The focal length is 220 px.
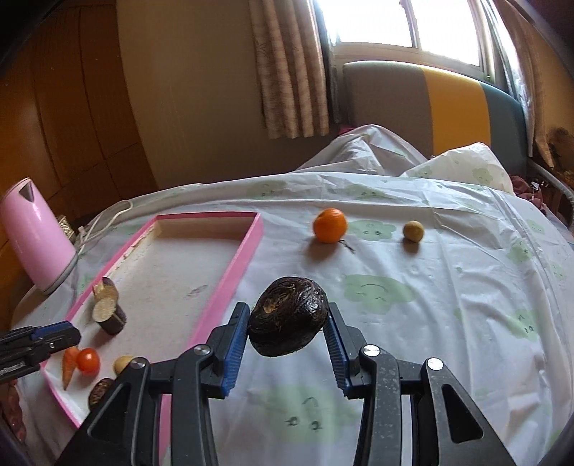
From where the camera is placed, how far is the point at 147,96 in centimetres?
104.5

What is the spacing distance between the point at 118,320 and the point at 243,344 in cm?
17.0

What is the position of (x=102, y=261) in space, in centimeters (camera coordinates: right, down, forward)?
(-32.3, 1.9, 29.3)

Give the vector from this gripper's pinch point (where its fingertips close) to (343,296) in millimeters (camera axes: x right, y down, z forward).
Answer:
(51, 5, 61)

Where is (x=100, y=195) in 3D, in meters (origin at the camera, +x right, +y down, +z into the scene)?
(-1.168, -0.352, 1.001)

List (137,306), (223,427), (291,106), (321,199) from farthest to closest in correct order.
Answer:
(291,106) → (321,199) → (137,306) → (223,427)

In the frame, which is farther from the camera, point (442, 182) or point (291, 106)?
point (291, 106)

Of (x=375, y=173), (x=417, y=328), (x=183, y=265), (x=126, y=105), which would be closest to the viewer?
(x=417, y=328)

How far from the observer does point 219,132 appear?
117.9 centimetres

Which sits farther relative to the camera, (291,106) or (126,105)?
(126,105)

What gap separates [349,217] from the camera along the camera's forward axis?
0.285 meters

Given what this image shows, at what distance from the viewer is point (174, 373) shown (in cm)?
6.3

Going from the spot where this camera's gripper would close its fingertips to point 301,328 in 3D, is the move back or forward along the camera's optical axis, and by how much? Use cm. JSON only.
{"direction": "back", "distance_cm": 3.2}

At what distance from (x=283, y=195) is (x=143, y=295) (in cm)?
25.6

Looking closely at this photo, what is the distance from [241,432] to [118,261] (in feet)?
0.869

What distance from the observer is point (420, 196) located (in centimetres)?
28.6

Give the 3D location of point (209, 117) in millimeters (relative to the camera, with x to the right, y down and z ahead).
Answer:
(-466, -825, 1123)

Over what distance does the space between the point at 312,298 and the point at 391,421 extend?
7.0cm

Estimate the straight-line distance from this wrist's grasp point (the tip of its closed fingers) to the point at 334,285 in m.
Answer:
0.087

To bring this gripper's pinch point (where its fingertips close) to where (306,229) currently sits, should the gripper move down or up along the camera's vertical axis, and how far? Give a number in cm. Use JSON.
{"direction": "up", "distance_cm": 6.3}

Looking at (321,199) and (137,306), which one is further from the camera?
(321,199)

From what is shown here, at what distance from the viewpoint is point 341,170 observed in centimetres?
51.0

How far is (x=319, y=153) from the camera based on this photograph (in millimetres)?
671

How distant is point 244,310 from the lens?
11.2cm

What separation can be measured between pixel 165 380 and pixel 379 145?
77.0cm

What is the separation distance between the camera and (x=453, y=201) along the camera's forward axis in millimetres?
260

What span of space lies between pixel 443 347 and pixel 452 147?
1048 millimetres
